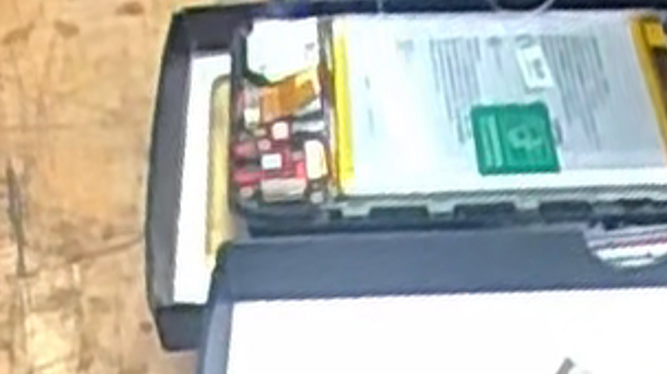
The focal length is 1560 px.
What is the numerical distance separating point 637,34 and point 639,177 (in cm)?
4.9

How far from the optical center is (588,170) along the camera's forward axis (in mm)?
354

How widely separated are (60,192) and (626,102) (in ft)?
0.47

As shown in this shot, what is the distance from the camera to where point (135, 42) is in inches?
17.38

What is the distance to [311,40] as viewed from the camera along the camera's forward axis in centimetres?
38.1

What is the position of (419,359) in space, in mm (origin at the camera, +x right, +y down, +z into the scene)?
(19, 37, 340)

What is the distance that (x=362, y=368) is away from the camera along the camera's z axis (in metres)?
0.34

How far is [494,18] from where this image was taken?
0.39 metres

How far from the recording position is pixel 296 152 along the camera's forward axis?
1.181 ft

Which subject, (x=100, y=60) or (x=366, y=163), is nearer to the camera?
(x=366, y=163)

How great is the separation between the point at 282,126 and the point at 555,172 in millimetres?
64

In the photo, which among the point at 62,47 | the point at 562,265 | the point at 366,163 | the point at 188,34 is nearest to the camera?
the point at 562,265

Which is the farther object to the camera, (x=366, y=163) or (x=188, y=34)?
(x=188, y=34)

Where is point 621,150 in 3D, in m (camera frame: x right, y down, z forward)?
(0.067, -0.008, 0.356)

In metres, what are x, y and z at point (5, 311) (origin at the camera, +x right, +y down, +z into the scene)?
(-0.076, 0.029, 0.375)

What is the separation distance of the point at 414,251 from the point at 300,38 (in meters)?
0.08

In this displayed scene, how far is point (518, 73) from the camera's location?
1.220ft

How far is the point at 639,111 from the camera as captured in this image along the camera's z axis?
0.36 metres

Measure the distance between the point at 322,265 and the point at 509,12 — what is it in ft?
0.33

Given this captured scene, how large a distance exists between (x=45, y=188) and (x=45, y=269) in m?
0.03

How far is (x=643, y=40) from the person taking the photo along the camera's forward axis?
15.04 inches

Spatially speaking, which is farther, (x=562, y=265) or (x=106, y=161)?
(x=106, y=161)

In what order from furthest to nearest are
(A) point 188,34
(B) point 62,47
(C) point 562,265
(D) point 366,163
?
1. (B) point 62,47
2. (A) point 188,34
3. (D) point 366,163
4. (C) point 562,265
